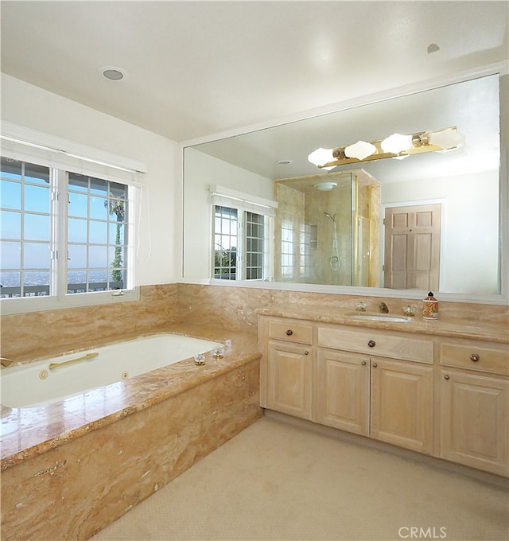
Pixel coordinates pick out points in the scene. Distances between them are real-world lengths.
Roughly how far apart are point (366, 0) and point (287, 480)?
2.51 metres

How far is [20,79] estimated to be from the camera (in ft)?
8.03

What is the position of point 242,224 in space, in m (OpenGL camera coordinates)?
(-0.11, 0.45, -3.49)

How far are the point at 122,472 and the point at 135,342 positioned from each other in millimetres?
1463

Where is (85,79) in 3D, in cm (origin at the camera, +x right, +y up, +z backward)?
(-118, 132, -245)

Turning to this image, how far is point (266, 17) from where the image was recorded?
1813 mm

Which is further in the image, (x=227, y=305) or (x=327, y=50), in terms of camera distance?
(x=227, y=305)

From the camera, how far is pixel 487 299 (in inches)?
88.7

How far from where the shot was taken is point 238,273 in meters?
3.49

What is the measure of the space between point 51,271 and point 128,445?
1.64 m

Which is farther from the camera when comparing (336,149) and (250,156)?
(250,156)

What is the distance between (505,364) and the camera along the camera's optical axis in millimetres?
1825

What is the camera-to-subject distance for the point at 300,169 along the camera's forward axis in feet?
10.1

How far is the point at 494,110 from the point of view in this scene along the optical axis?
2.25 m

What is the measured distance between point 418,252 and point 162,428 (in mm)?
2002

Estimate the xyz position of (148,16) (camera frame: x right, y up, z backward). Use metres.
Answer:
(-0.55, 1.31, -1.82)

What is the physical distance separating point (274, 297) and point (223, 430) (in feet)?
4.12

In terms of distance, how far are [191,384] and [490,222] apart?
212cm

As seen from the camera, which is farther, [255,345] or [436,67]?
[255,345]

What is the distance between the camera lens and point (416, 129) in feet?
8.28

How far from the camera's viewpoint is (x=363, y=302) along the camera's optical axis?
2711mm

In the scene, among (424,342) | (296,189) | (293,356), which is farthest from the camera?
(296,189)

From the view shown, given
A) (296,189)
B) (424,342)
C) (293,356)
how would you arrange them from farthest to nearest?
1. (296,189)
2. (293,356)
3. (424,342)
